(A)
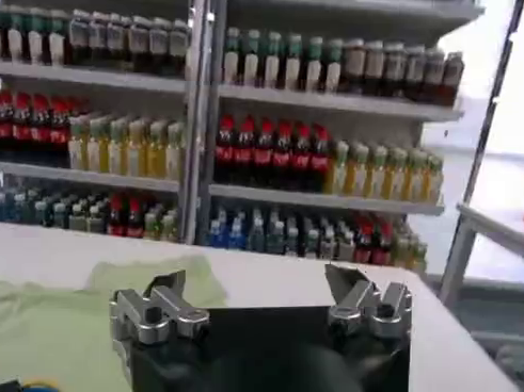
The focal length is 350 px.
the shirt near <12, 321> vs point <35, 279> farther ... Point <35, 279>.
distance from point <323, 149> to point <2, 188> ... 133.1 centimeters.
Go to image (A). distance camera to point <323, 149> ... 132.4 centimeters.
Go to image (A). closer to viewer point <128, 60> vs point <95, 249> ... Point <95, 249>.
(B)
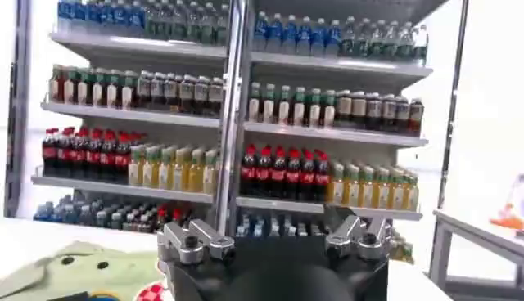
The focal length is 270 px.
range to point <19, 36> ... 187.1 centimeters.
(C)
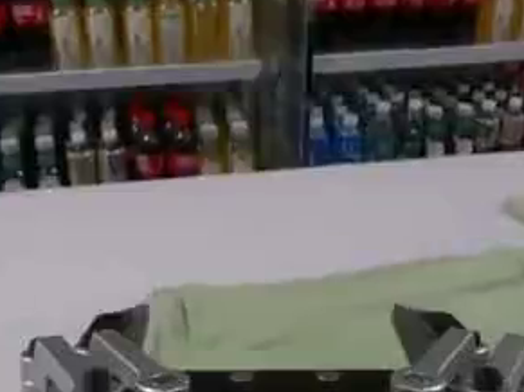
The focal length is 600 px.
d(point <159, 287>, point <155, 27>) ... 91.0 centimeters.
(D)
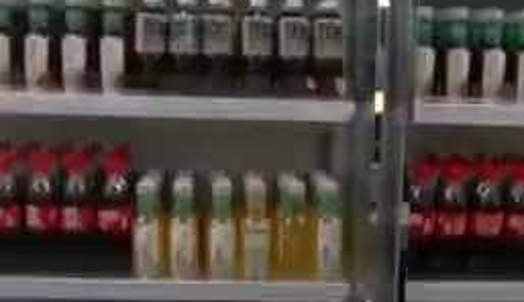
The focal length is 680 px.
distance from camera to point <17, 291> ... 128.4 centimeters.
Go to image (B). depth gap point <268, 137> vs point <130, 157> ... 23.6 centimeters.
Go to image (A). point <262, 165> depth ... 133.1 centimeters.
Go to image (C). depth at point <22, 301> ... 42.1 centimeters.
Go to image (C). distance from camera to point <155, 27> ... 123.2 centimeters.
